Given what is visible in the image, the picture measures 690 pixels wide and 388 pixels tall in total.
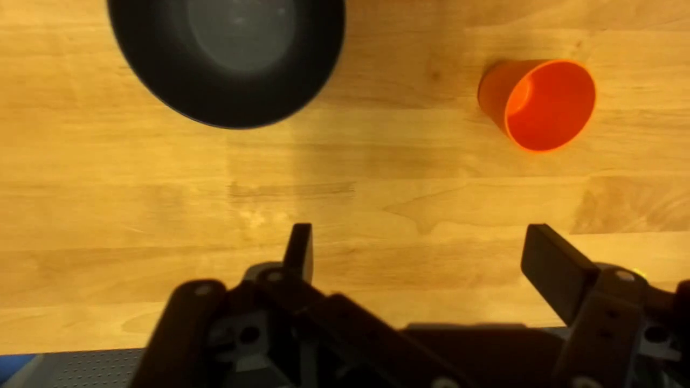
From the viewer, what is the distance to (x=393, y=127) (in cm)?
41.2

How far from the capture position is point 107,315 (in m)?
0.48

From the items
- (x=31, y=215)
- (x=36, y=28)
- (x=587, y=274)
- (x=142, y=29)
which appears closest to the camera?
(x=587, y=274)

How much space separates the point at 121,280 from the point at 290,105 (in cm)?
30.7

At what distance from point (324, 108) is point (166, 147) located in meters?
0.17

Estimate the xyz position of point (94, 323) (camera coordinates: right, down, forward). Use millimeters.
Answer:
(-311, 158, 487)

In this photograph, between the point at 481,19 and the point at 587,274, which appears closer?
the point at 587,274

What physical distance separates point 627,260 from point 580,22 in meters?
0.33

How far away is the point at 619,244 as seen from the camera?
0.51 m

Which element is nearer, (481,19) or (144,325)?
(481,19)

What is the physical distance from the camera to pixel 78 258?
44.6 cm

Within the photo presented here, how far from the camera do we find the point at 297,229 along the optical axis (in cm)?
14.9

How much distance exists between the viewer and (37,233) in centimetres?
42.8

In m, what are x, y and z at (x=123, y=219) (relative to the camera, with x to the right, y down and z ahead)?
(-0.243, 0.026, 0.430)

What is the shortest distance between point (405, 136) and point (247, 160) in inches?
6.58

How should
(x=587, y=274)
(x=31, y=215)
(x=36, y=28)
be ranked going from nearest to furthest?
(x=587, y=274) < (x=36, y=28) < (x=31, y=215)

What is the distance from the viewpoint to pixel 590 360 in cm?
7.4

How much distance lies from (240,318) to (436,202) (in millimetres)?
372

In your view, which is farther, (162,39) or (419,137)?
(419,137)

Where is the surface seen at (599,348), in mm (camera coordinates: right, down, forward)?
(50, 31, 79)

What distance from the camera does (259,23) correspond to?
0.35 meters

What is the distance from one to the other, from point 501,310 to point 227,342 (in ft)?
1.68

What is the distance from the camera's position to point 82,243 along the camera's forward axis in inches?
17.24
